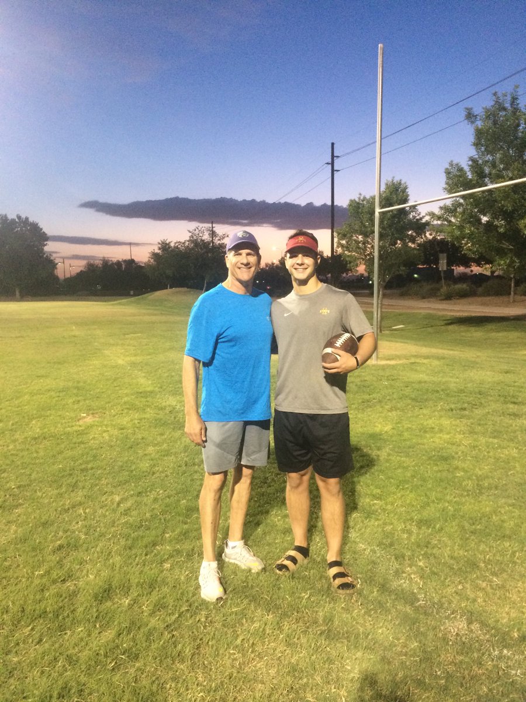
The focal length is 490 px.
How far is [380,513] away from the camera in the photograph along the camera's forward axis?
4.27 meters

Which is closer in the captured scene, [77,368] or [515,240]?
[77,368]

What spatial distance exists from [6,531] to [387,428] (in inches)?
184

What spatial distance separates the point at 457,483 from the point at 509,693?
265 cm

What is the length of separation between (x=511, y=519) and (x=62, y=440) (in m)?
5.18

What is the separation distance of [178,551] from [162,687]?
125 centimetres

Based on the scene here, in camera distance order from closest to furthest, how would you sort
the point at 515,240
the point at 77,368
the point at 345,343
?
the point at 345,343 → the point at 77,368 → the point at 515,240

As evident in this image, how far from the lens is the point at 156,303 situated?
41938mm

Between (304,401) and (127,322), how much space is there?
2238 cm

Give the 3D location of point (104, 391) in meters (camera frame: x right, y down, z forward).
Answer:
(-2.95, 0.75, 9.20)

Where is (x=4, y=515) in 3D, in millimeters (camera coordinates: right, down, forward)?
(-2239, 1425, 4270)

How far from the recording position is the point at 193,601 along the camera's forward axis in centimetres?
303

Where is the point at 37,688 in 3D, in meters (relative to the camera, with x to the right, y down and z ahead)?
(-1.10, 1.64, 2.40)

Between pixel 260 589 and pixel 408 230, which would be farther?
pixel 408 230

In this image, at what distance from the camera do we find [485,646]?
8.80 feet

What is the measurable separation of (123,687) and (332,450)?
5.51 ft

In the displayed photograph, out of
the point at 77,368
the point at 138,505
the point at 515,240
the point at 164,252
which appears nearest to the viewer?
the point at 138,505

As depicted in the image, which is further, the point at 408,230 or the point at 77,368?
the point at 408,230

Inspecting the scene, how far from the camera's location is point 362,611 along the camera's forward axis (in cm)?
295

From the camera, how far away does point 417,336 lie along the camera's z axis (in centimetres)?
2425

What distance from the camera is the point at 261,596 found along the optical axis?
10.1 feet

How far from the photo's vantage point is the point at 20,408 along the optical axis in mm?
7965

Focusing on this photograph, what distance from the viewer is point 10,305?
42.0m
